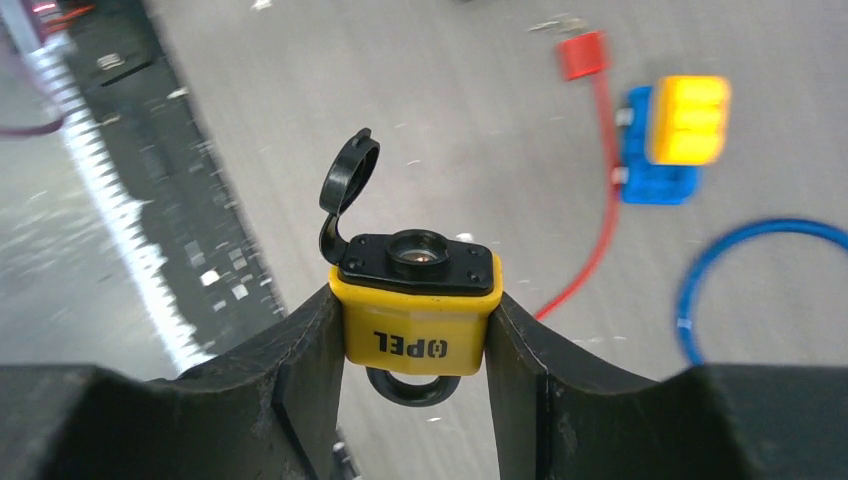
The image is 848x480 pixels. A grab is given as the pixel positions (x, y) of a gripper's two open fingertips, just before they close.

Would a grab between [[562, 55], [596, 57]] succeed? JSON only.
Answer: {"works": false, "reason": "too_narrow"}

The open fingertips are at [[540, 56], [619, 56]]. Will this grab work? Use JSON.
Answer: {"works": true}

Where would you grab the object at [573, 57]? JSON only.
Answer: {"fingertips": [[550, 68], [611, 51]]}

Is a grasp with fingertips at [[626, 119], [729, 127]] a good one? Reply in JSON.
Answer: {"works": true}

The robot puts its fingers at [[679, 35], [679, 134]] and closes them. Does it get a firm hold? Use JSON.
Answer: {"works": false, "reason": "finger_hits_object"}

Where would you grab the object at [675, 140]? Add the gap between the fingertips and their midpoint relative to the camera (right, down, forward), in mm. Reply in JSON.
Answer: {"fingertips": [[645, 71], [713, 168]], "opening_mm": 90, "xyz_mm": [190, -91, 322]}

